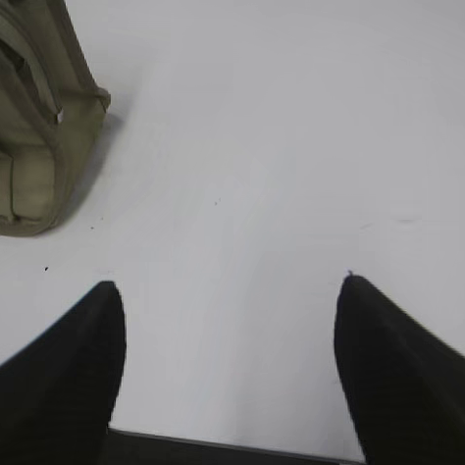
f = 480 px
Operator: Could you tell me how far to the left or right the bag @ 14,105 is from the fingers?
[a] 14 centimetres right
[b] 14 centimetres left
Robot: [b]
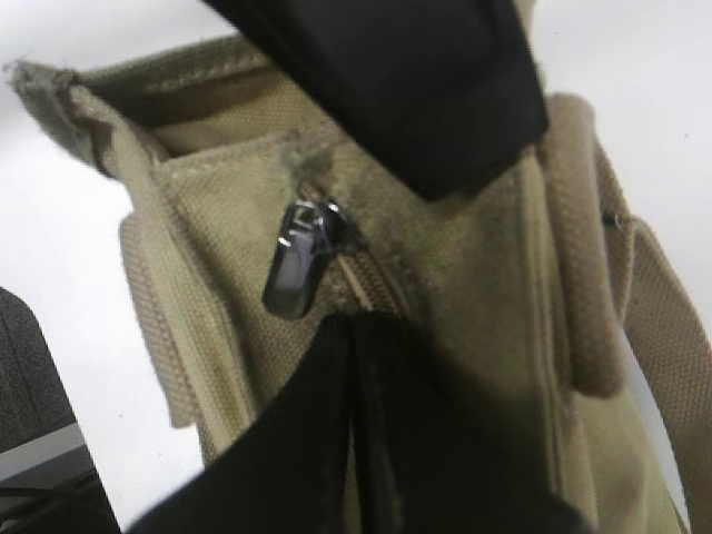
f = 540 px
Operator: Could you tell me how far to the left or right the bag @ 582,284 is from the fingers?
[a] 4 centimetres right
[b] 4 centimetres left
Robot: [a]
